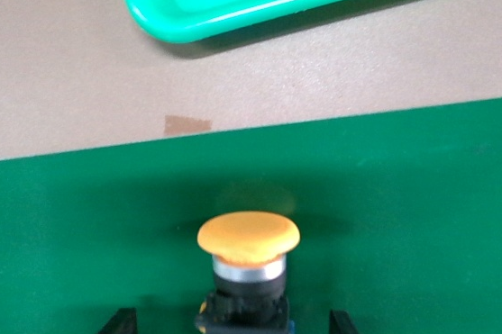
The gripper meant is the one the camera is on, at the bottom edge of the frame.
The yellow-capped button has a depth from the camera of 0.133 metres.
Measured at the fingertips, my distance to the green tray at (x=177, y=8) is 0.173 metres.
The horizontal offset in the image from the tool tip to the yellow-capped button is 0.006 metres right.
In the tool frame, the yellow-capped button's up/down displacement from the approach line is 0.046 metres up.
